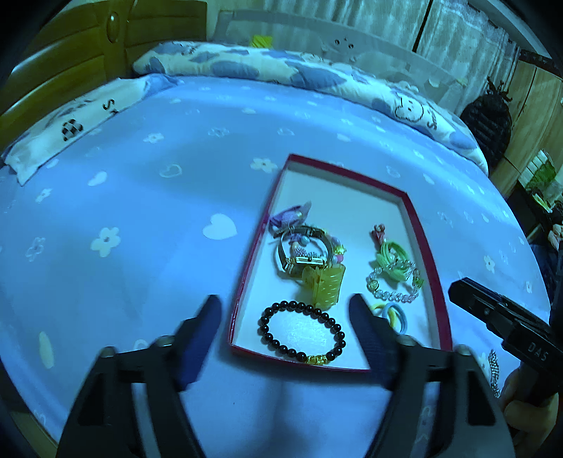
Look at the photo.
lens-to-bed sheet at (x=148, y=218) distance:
8.5 inches
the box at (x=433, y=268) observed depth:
8.8 inches
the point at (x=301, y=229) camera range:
9.1 inches
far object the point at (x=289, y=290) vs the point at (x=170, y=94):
the point at (x=170, y=94)
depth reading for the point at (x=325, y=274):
6.8 inches
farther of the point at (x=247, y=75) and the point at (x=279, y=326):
the point at (x=247, y=75)
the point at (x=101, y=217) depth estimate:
7.9 inches
